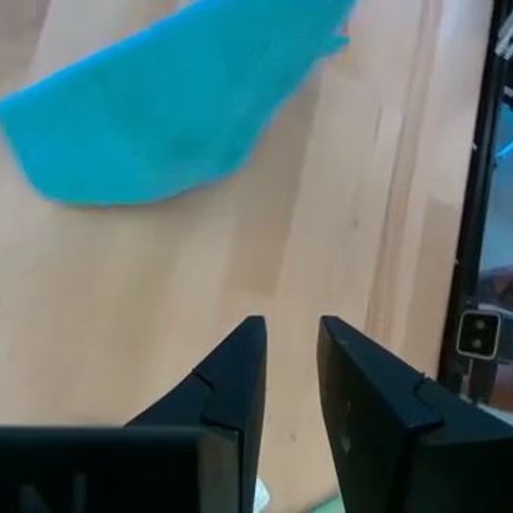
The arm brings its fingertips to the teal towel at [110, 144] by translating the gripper 113mm to the left, 21mm up and 242mm forward.
